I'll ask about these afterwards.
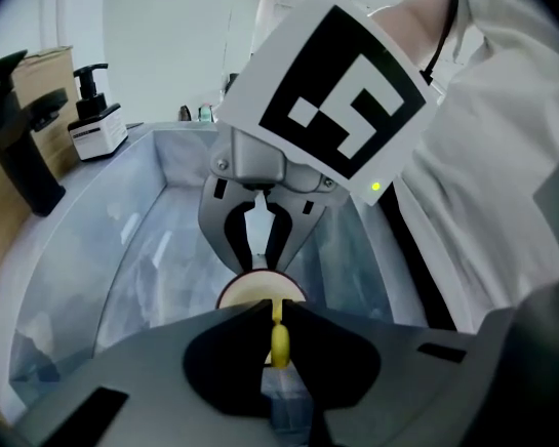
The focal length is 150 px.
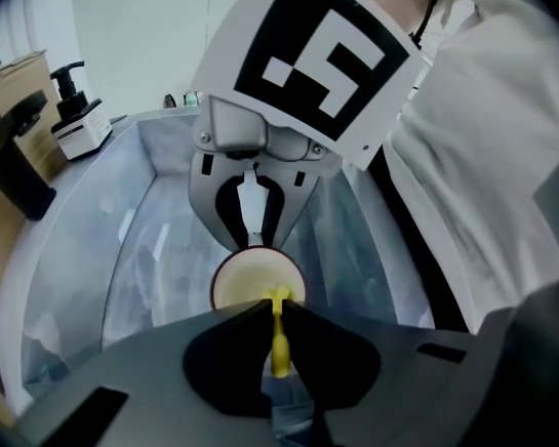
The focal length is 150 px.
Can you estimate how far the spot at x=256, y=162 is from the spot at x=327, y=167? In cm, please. 6
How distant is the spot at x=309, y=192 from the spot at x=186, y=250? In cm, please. 20
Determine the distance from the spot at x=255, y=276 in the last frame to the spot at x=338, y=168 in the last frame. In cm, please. 12
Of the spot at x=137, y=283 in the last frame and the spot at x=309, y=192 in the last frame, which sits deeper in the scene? spot at x=137, y=283 in the last frame
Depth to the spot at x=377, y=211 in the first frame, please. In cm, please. 18
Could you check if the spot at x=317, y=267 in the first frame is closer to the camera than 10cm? No
